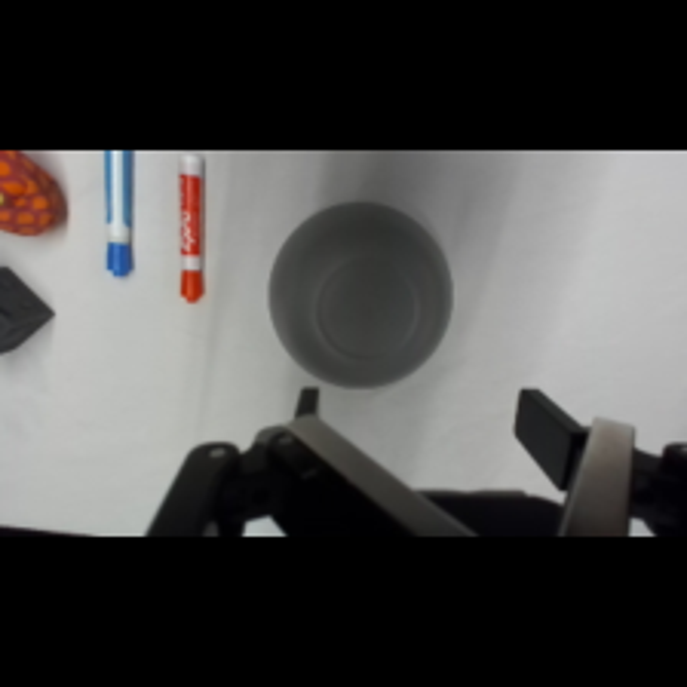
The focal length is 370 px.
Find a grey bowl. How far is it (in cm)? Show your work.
Pixel: (360, 295)
Edge pixels: (295, 231), (426, 361)
Apparent span = sqrt((426 - 295)^2 + (361 - 231)^2) = 185 px
Real span ≈ 16.0 cm
Distance = focal length * real span / apparent span = 370 * 16.0 / 185 = 32.0 cm
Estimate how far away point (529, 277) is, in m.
0.364
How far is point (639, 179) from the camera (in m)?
0.346
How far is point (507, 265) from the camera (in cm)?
36.0
